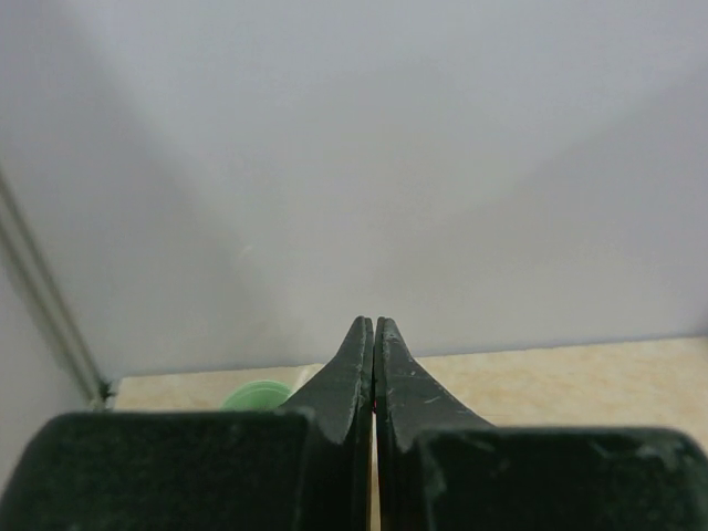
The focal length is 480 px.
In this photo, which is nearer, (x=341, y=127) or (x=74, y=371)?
(x=341, y=127)

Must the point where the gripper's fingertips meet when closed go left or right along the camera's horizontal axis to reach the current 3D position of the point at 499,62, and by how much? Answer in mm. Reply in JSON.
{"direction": "right", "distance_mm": 151}

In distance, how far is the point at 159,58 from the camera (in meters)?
0.470

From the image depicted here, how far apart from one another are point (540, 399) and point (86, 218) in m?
0.730

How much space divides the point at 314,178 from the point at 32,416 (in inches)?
18.38

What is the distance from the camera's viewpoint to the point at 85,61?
0.464 m

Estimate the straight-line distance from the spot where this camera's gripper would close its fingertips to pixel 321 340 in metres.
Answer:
0.652

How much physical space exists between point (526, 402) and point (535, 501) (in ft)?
2.763

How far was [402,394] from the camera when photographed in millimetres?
85

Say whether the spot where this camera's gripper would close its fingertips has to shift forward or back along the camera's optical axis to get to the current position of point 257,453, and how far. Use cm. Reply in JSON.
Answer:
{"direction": "back", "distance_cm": 11.7}

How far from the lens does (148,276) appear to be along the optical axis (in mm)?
653

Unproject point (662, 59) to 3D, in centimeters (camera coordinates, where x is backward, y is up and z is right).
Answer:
(-52.7, 23.7, 35.3)

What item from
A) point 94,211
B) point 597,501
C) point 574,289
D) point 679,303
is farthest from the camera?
point 679,303

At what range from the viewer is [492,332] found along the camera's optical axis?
32.93 inches

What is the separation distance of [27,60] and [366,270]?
0.451 metres

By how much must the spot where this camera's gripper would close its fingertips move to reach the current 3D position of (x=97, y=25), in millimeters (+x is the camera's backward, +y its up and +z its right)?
(-297, 240, -242)

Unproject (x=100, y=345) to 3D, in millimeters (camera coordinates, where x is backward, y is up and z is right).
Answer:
(-729, -120, -379)

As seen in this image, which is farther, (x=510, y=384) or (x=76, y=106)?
(x=510, y=384)

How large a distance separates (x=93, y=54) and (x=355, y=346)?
480 mm

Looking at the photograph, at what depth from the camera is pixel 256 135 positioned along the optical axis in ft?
1.760

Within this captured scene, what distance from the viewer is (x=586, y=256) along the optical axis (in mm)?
737

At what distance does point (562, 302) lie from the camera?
0.808 metres

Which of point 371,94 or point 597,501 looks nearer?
point 597,501

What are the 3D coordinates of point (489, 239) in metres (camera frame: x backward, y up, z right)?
(-0.686, 0.038, 0.197)

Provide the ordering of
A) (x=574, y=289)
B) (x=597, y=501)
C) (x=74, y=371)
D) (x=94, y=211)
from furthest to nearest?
1. (x=574, y=289)
2. (x=74, y=371)
3. (x=94, y=211)
4. (x=597, y=501)

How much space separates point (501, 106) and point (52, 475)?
583mm

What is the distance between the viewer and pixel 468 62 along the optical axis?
1.662 ft
